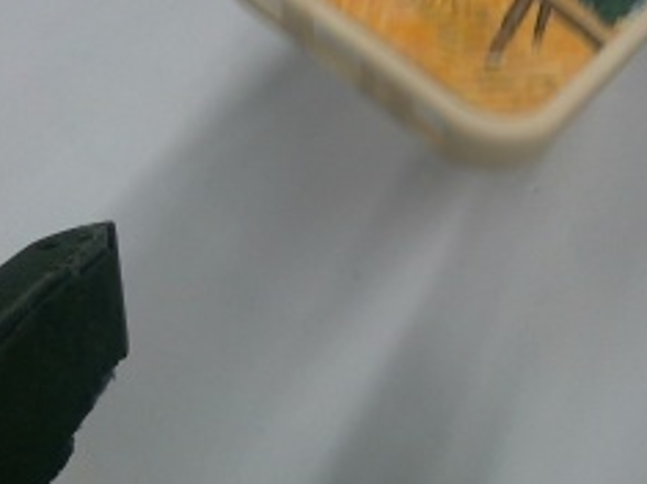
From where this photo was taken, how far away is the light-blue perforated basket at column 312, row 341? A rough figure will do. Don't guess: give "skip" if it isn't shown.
skip

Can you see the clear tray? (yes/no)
No

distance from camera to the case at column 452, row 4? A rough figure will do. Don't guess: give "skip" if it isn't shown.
I'd estimate 0.11 meters.

